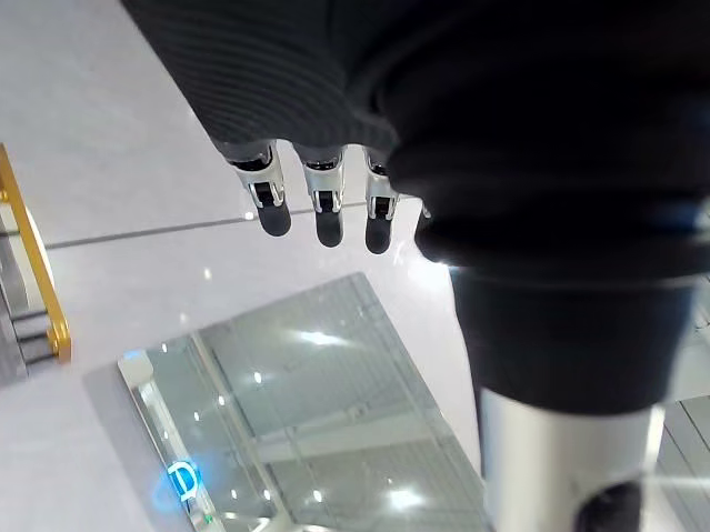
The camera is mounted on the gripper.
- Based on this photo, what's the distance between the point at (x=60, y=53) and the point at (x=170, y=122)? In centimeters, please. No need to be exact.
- Approximately 22 centimeters.
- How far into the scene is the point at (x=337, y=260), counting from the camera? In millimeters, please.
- The depth is 903 millimeters.
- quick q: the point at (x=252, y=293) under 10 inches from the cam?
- no
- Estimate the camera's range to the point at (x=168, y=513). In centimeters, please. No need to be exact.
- 46 centimeters, roughly.
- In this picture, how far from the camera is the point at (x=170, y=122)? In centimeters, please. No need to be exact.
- Maybe 76 centimeters.
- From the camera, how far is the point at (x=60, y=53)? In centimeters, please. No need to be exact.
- 67 centimeters, roughly.
